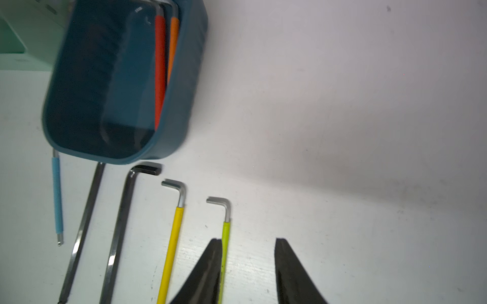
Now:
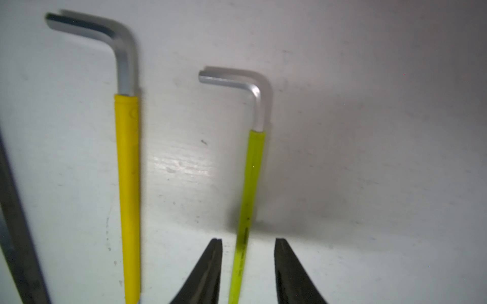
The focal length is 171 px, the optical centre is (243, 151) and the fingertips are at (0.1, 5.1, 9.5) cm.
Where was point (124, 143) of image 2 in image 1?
[175, 226]
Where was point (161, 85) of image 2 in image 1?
[193, 203]
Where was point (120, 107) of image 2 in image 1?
[177, 211]
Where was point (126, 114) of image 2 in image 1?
[178, 214]
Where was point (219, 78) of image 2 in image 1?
[213, 201]
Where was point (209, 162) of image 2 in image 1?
[207, 236]
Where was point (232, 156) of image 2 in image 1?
[217, 233]
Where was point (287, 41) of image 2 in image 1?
[237, 188]
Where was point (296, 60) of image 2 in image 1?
[241, 194]
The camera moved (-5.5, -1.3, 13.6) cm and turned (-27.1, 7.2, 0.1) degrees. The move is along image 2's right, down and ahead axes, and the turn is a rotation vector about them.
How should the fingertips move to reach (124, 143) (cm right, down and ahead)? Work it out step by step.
Same point in image 1: (175, 226)
Lens distortion: small, but non-square pixels can throw off triangulation
Estimated depth: about 8.6 cm
Right of the camera = (x - centre x) * depth / focal length = (124 - 243) * 8.6 / 171 = -6.0 cm
Down from the camera = (y - centre y) * depth / focal length = (143 - 151) * 8.6 / 171 = -0.4 cm
From the fingertips = (right, down, depth) - fingertips = (-6.0, -0.4, 8.6) - (0.1, 5.1, 9.5) = (-6.1, -5.5, -0.9) cm
Between the fingers? no
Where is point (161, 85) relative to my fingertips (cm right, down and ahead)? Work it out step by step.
Same point in image 1: (193, 203)
Lens distortion: small, but non-square pixels can throw off triangulation
Estimated depth: about 8.3 cm
Right of the camera: about -4.0 cm
Down from the camera: about -3.0 cm
From the fingertips = (right, down, depth) - fingertips = (-4.0, -3.0, 8.3) - (0.1, 5.1, 9.5) = (-4.1, -8.1, -1.2) cm
Between the fingers? no
